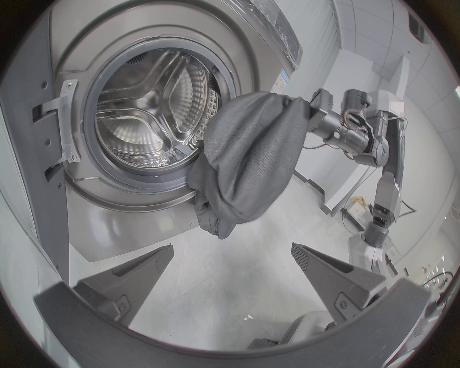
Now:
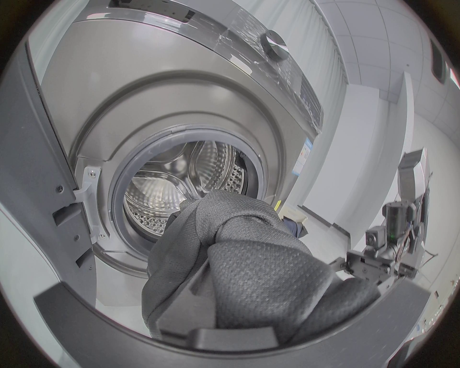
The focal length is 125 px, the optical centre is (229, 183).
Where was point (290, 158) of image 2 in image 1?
[265, 84]
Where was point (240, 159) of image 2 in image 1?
[213, 82]
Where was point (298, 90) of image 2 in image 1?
[273, 20]
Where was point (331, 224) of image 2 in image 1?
[307, 180]
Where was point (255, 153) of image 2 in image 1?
[226, 68]
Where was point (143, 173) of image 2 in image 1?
[115, 113]
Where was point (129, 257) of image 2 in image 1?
[102, 185]
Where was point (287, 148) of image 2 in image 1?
[261, 72]
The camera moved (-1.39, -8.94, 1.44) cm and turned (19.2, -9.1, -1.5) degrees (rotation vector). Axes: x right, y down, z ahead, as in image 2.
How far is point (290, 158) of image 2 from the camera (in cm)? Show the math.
In image 1: (265, 84)
Lens distortion: too large to triangulate
Depth ≈ 29.7 cm
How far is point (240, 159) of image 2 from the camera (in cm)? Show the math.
In image 1: (213, 82)
Lens distortion: too large to triangulate
Depth ≈ 29.3 cm
